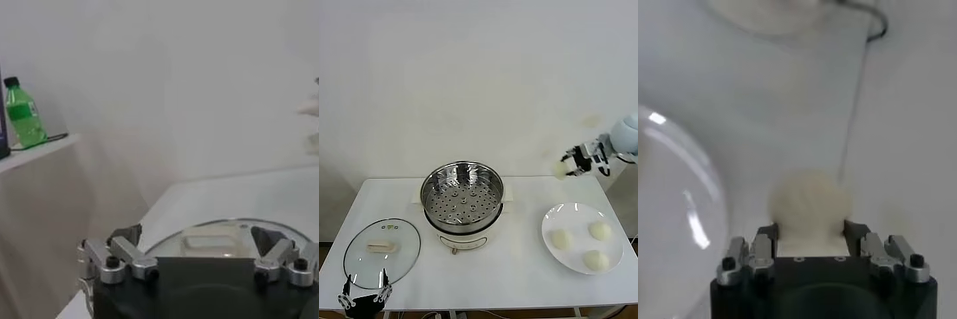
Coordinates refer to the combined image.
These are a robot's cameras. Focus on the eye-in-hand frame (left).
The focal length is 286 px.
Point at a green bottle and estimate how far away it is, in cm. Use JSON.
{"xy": [22, 113], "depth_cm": 67.0}
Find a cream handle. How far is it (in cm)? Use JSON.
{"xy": [215, 241], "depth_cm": 39.3}
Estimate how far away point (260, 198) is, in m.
0.607
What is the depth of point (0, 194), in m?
1.135
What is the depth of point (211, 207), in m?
0.623
